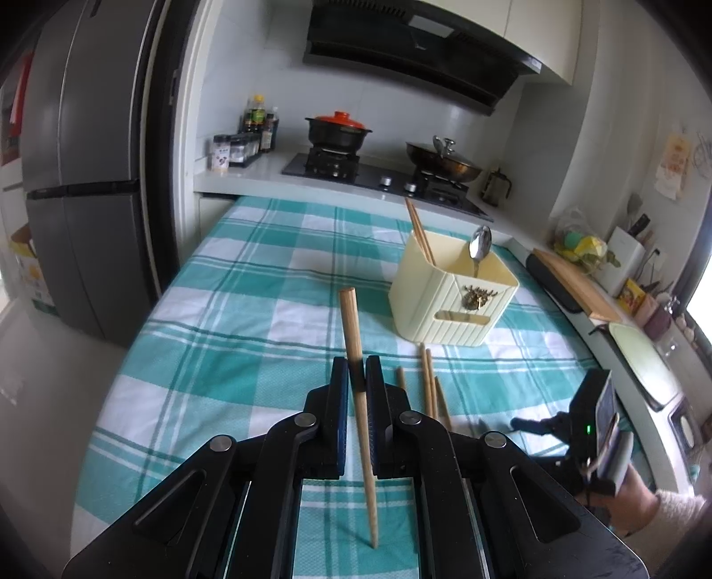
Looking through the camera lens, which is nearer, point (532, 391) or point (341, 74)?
point (532, 391)

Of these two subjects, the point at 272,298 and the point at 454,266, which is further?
the point at 454,266

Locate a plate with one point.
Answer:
(641, 361)

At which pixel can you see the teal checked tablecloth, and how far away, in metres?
(249, 303), 0.380 metres

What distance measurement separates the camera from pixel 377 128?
1099mm

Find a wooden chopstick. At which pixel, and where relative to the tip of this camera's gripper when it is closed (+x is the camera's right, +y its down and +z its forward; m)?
(352, 325), offset (0.000, -0.021, -0.009)

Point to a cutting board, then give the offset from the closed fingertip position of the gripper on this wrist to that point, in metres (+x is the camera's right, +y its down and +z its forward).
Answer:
(574, 285), offset (0.604, -0.060, 0.442)

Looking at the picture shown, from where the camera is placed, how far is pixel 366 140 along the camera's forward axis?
1.130 metres

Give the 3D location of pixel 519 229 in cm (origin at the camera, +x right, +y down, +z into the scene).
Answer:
(67.3, -26.5, 94.7)

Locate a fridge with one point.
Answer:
(80, 178)

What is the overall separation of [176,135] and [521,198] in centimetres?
133.3

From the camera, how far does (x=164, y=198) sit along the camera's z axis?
1.964 feet

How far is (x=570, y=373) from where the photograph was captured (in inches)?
15.90

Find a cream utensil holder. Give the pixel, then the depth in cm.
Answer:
(450, 299), 34.6 cm

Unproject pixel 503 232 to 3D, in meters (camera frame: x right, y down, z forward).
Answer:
(0.512, -0.212, 0.822)

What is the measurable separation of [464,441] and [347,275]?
438mm

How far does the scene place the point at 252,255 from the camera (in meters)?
0.483

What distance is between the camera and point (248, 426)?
0.240 meters

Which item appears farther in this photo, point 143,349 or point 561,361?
point 561,361

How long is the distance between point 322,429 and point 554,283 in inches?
30.95

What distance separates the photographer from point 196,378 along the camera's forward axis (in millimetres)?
265

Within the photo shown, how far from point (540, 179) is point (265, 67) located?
1304 millimetres

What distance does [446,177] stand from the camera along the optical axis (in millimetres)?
916
